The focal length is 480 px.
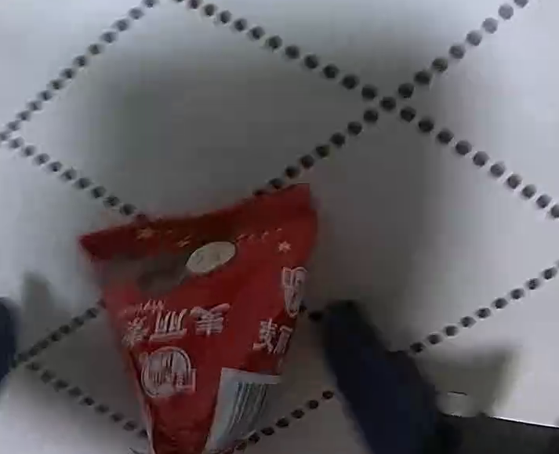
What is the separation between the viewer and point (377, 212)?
11.3 centimetres

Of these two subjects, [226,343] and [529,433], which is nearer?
[529,433]

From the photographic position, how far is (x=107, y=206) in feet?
0.386

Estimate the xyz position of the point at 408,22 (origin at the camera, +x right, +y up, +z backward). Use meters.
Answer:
(0.031, 0.045, -0.101)

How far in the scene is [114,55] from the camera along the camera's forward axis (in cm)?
10.8

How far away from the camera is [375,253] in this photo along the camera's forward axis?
11.5cm

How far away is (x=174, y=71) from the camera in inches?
4.27

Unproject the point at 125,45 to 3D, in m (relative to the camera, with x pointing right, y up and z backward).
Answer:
(-0.036, 0.044, -0.107)

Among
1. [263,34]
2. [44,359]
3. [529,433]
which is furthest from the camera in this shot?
[44,359]

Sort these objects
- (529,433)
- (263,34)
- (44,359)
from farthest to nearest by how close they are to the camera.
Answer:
(44,359) > (263,34) > (529,433)

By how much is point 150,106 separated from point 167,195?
0.022 metres

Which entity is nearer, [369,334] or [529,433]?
[529,433]

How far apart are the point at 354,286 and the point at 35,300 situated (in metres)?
0.089

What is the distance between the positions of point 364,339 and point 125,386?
2.83 inches

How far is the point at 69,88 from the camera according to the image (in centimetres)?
11.1

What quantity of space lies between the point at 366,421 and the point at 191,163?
2.79 inches

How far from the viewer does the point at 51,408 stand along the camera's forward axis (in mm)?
136

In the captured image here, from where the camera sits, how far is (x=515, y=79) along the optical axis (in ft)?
0.335

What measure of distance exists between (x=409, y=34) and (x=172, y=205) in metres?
0.070

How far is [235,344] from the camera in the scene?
10.5 cm

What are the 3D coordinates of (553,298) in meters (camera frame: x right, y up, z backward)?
(0.075, -0.021, -0.115)

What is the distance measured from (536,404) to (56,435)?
0.496ft
